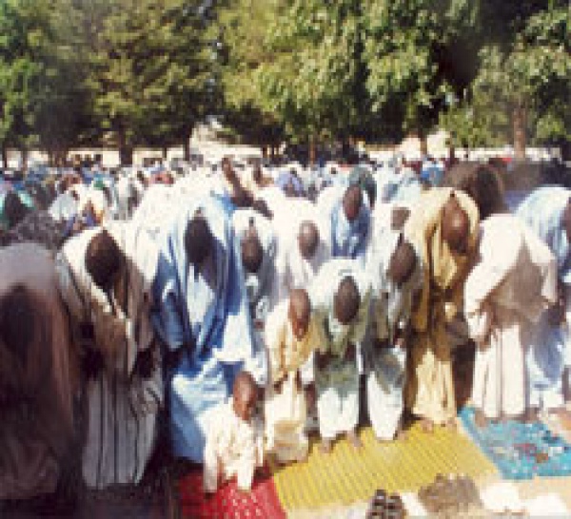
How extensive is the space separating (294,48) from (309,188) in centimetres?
327

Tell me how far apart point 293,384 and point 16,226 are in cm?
301

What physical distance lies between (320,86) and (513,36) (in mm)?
3313

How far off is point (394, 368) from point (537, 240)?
1.34 m

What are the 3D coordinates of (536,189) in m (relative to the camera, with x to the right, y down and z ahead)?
(2.26, -0.63, 6.64)

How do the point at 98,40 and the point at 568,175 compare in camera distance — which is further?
the point at 98,40

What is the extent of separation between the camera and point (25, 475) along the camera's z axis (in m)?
4.01

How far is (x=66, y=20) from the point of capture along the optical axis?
946 inches

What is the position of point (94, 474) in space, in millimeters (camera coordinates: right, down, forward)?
(-1167, 1318, 4516)

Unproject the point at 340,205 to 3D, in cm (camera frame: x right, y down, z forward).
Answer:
(50, -49, 677)

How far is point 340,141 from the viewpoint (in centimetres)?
2128

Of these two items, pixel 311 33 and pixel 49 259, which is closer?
pixel 49 259

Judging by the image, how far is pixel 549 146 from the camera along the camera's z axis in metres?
22.9

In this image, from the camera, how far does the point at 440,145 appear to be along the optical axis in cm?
4234

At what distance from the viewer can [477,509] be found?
4352 mm

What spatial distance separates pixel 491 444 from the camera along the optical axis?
5.07 meters

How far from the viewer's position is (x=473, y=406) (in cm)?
562

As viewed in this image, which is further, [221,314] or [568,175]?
[568,175]

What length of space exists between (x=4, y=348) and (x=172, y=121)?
24.6 meters

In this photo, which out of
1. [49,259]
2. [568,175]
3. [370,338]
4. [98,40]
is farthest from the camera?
[98,40]

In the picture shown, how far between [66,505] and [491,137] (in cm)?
937

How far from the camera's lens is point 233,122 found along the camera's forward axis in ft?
85.0

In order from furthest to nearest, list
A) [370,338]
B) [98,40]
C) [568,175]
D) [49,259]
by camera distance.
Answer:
[98,40] → [568,175] → [370,338] → [49,259]
